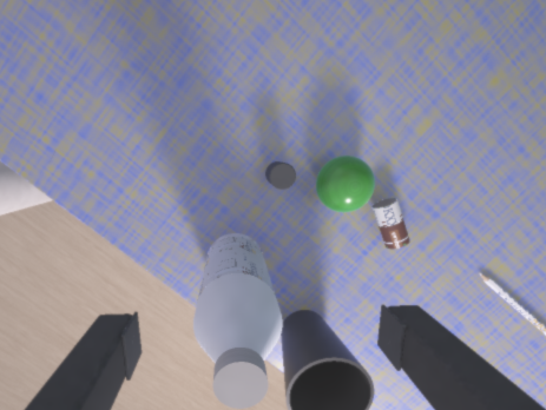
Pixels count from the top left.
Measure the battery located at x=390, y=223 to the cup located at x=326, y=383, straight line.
Between the battery located at x=390, y=223 and the cup located at x=326, y=383, the distance is 18.6 centimeters.
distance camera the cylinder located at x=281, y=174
Seen from the camera, the cylinder located at x=281, y=174 lies at a depth of 31.5 centimeters.
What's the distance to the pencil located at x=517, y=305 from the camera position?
From where the picture was taken, the pencil located at x=517, y=305 is about 41.2 centimeters away.
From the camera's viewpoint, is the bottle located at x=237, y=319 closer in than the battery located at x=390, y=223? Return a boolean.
True
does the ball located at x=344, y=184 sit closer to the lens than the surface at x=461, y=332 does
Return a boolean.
True
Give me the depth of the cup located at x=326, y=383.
Relative to the camera, the cup located at x=326, y=383 sits at a depth of 33.8 centimeters.
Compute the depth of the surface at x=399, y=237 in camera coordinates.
The distance between the lens and the surface at x=399, y=237 is 35.7 centimeters.
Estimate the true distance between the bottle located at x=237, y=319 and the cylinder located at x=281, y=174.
Straight-line distance, the bottle located at x=237, y=319 to the cylinder located at x=281, y=174: 15.9 centimeters.
